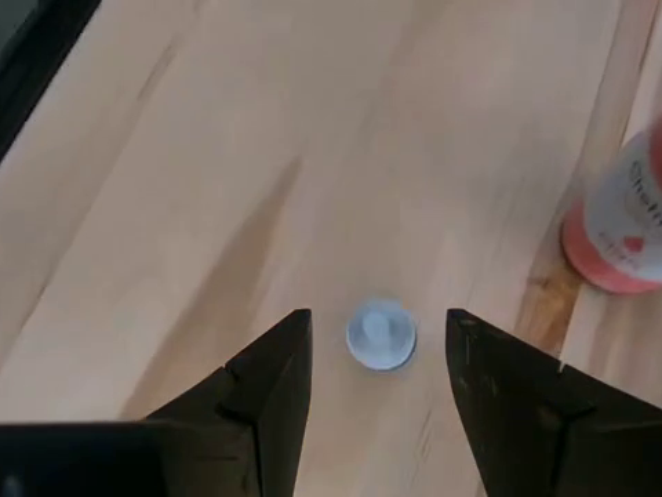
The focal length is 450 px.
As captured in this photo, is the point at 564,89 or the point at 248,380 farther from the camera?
the point at 564,89

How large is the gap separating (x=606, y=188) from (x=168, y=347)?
0.461ft

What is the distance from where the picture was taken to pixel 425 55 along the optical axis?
0.555 feet

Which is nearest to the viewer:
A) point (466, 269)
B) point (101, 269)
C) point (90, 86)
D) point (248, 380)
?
point (248, 380)

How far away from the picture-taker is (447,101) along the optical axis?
0.162 m

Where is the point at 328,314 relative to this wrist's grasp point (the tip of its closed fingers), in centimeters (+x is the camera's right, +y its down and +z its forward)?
(-1.4, 0.3, 3.9)

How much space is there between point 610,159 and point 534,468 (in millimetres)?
120

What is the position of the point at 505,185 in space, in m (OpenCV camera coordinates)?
(0.059, -0.021, 0.150)

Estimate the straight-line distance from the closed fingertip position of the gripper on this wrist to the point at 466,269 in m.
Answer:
0.049

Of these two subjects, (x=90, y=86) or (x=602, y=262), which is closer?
(x=602, y=262)

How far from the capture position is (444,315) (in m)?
0.141

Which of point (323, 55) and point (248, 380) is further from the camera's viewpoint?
point (323, 55)

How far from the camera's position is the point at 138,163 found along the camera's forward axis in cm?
17.7

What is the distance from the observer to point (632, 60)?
0.155m

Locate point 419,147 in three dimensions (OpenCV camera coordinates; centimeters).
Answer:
(3.2, -3.6, 15.9)

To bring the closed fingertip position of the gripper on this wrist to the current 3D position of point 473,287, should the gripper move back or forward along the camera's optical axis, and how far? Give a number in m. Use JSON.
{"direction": "forward", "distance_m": 0.033}

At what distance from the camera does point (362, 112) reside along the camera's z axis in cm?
16.7

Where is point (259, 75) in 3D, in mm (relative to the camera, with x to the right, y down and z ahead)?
(-28, -69, 179)

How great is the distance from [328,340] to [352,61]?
107mm

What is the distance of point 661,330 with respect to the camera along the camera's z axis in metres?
0.129

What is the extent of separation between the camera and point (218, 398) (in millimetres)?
64

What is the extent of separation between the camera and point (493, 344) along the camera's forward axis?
8.2 centimetres

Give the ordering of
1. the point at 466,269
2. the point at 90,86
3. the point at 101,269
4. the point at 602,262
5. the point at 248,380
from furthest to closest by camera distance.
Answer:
the point at 90,86 → the point at 101,269 → the point at 466,269 → the point at 602,262 → the point at 248,380

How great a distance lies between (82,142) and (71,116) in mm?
15

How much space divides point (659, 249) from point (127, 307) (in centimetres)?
16.1

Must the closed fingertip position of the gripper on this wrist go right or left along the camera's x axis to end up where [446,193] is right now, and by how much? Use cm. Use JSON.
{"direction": "right", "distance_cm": 2.7}
